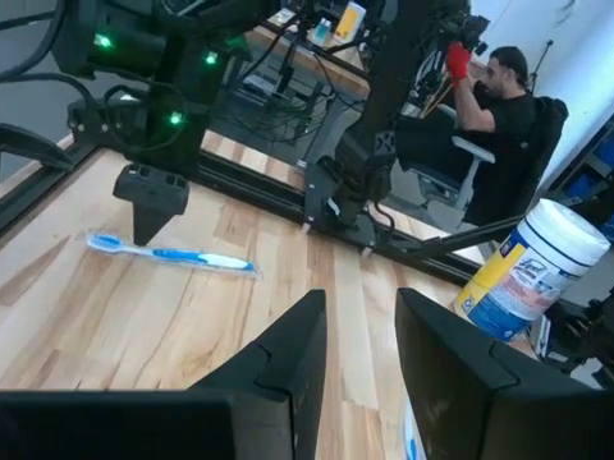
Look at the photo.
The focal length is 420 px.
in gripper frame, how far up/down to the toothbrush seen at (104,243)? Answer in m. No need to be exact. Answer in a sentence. The gripper's vertical error to the toothbrush seen at (104,243), expressed in its own frame, is 0.10 m down.
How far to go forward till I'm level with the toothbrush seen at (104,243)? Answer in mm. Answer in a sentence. Ignoring sideways offset, the toothbrush seen at (104,243) is ahead of the fingertips along the gripper's axis by 311 mm.
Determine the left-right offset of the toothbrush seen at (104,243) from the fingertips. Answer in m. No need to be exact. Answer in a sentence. Relative to the jaws, the side-to-side position of the toothbrush seen at (104,243) is 0.25 m left.
